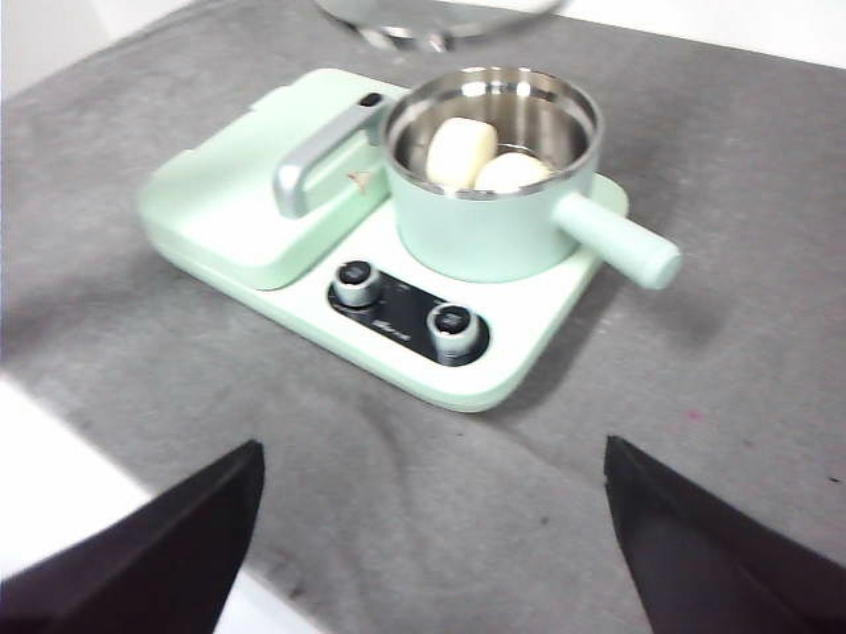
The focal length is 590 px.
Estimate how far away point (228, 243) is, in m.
0.451
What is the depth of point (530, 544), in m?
0.372
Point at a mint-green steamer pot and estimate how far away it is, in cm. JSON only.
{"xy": [468, 234], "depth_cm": 40.8}
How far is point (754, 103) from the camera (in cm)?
65.4
